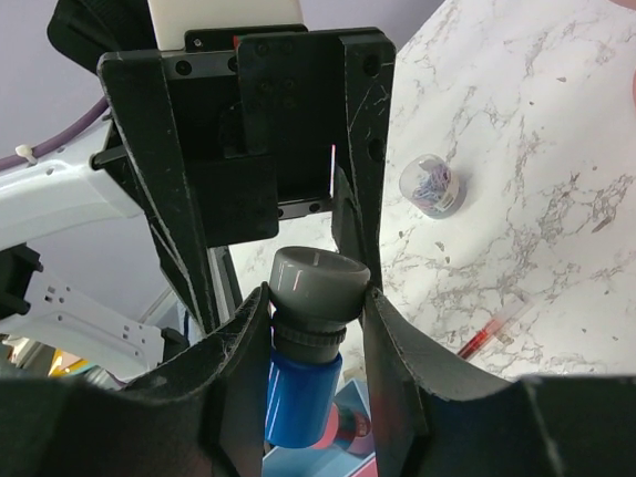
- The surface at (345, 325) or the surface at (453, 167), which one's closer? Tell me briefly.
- The surface at (345, 325).
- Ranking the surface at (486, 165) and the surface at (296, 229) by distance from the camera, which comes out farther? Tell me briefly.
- The surface at (296, 229) is further away.
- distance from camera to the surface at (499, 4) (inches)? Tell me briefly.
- Depth: 23.1 inches.
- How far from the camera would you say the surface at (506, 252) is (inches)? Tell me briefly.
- Approximately 17.2 inches.
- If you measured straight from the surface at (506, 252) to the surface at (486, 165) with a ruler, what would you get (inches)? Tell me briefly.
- About 4.6 inches.
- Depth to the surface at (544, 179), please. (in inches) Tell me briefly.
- I'd estimate 17.3 inches.
